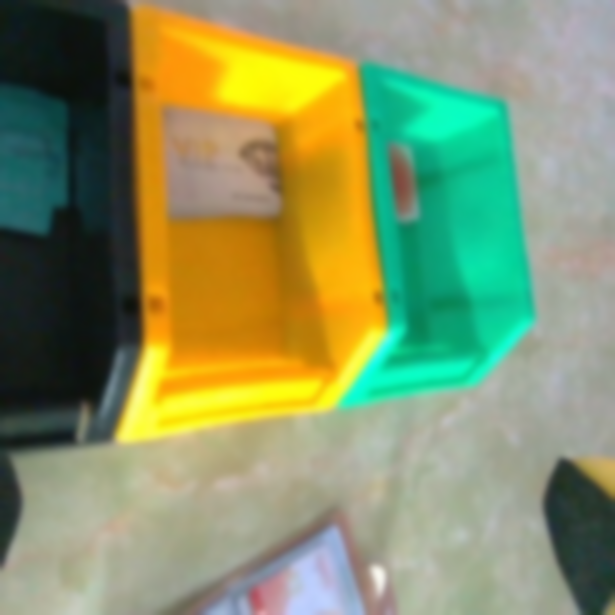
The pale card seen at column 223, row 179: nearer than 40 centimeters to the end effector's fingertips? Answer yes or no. Yes
